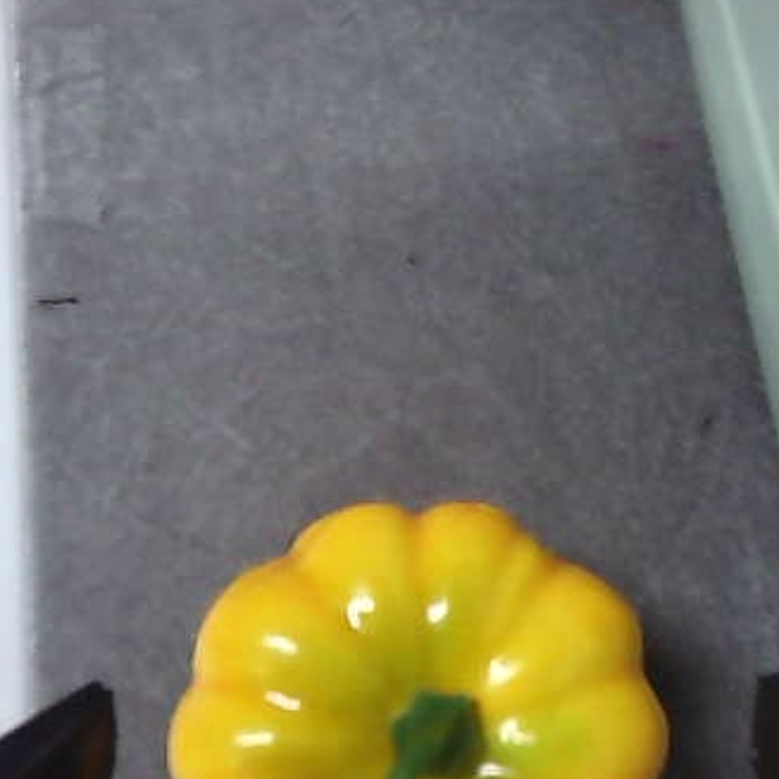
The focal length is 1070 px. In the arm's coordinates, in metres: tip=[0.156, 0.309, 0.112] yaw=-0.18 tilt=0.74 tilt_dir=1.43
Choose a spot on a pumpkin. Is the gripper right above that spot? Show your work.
Pumpkin: pixel (420, 756)
Where the gripper would land: (444, 746)
Error right in the picture ~ -0.003 m
Error up in the picture ~ -0.002 m
Picture right, in the arm's axes = (cos(yaw), sin(yaw)) = (cos(-0.18), sin(-0.18)) = (0.984, -0.179)
Picture up, in the arm's axes = (-sin(yaw), cos(yaw)) = (0.179, 0.984)
Move = error right * picture right + error up * picture up = -0.003 * (0.984, -0.179) + (-0.002) * (0.179, 0.984) = (-0.003, -0.001) m
Target = tip + move = (0.156, 0.309) + (-0.003, -0.001) = (0.153, 0.308) m
Length of the move = sqrt((-0.003)**2 + (-0.001)**2) = 0.003 m
Lined up (within 0.02 m)? 0.003 < 0.02, so yes
